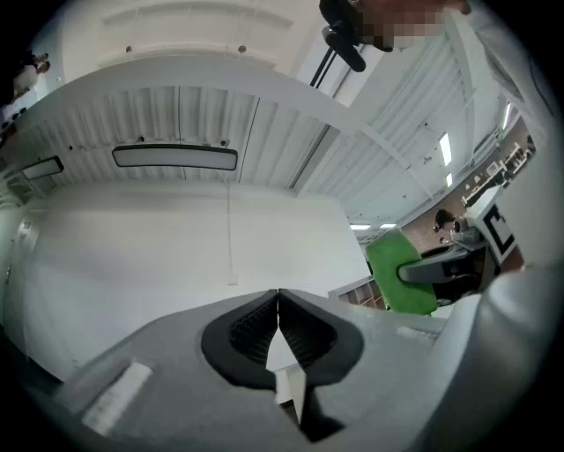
Please determine whether pixel <291, 228> is closer to the camera than pixel <330, 204>. (Y/N)
Y
From pixel <177, 202>, how far is pixel <330, 204>? In m, please. Answer in a sentence.
They're about 2.33 meters apart.
dist pixel <238, 112> to pixel <241, 251>? In m, please. Tell me briefly.
Best guess: 1.36 meters.
Estimate how far from the lens pixel <177, 202> is. In m, please. Tell me briefly.
Maybe 1.28 meters.
Depth comparison between pixel <238, 112> and pixel <185, 216>: which is farther? Tell me briefly.
pixel <185, 216>
What distance separates pixel <244, 116> from the camera? In m, please. Tell me briefly.
Looks like 1.07 meters.
